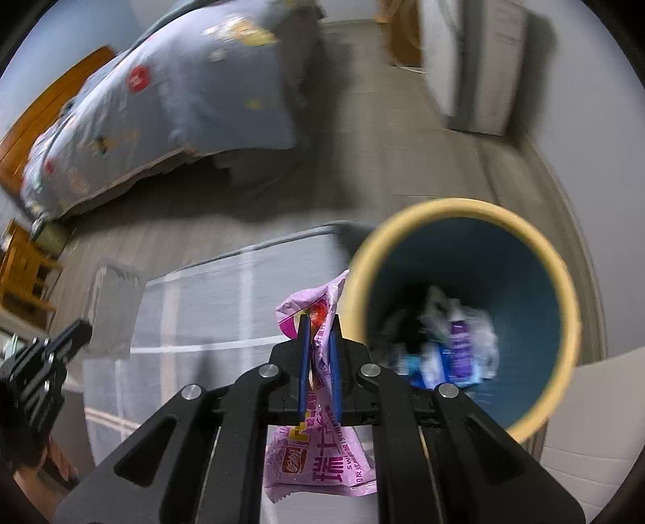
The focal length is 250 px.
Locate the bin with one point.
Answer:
(565, 307)

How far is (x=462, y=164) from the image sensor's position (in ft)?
1.92

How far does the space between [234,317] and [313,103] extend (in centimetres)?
92.7

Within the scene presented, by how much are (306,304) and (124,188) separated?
99.3cm

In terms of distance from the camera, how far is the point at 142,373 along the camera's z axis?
264mm

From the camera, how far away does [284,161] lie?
2.112ft

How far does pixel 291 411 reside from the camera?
6.4 cm

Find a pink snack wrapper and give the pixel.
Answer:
(317,455)

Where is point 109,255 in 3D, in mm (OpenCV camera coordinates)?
(-868, -37, 749)

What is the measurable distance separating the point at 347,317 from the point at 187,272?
0.24 meters

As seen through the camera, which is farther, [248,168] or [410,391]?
[248,168]

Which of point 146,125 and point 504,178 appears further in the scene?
point 504,178

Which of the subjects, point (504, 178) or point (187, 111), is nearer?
point (187, 111)

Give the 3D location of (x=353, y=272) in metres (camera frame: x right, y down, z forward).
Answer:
(0.032, 0.007, 0.228)

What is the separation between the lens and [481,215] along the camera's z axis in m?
0.23

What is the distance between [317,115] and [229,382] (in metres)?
0.90

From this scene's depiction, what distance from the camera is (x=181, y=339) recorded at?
27.5cm

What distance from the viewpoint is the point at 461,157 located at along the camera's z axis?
597 millimetres

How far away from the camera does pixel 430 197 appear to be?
1.833ft
